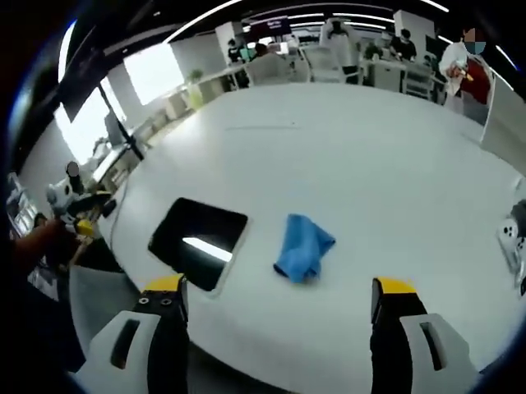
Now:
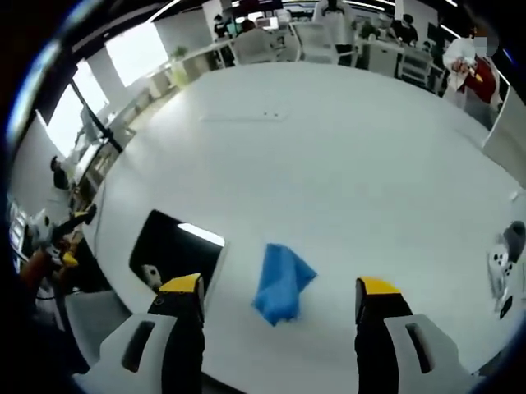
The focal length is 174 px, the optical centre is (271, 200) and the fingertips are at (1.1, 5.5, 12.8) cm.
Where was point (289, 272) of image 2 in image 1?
[310, 237]
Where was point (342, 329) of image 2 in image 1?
[360, 291]
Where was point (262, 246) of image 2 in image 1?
[284, 219]
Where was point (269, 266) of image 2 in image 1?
[291, 232]
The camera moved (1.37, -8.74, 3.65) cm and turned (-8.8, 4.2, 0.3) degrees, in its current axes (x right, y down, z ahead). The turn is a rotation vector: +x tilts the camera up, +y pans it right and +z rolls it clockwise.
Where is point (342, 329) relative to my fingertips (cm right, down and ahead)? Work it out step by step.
Same point in image 1: (360, 291)
Lens distortion: too large to triangulate
Depth by eye ≈ 18.8 cm
Right of the camera ≈ 10.5 cm
Down from the camera ≈ 19.1 cm
Offset = (right, down, depth) − fingertips = (10.5, 19.1, 18.8) − (1.1, 5.5, 12.8) = (9.4, 13.6, 6.0) cm
Is that point where the fingertips would close? no
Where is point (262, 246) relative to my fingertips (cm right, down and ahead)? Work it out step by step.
Same point in image 1: (284, 219)
Lens distortion: small
Without the rotation = (284, 219) rotated by (8.8, -4.2, -0.3) degrees = (271, 192)
Parallax in y = 192 − 246 = -54 px
Pixels from centre = 192 − 200 = -8 px
Depth = (focal length × move down − pixels from centre × move ahead) ÷ parallax = (174 × (-8.74) − (-8) × 3.65) ÷ (-54) = (-1520.76 − (-29.2)) ÷ (-54) = -1491.56 ÷ (-54) = 27.6 cm
Right of the camera ≈ -1.4 cm
Down from the camera ≈ 7.5 cm
Offset = (right, down, depth) − fingertips = (-1.4, 7.5, 27.6) − (1.1, 5.5, 12.8) = (-2.5, 2.0, 14.8) cm
Is that point where the fingertips would close? no
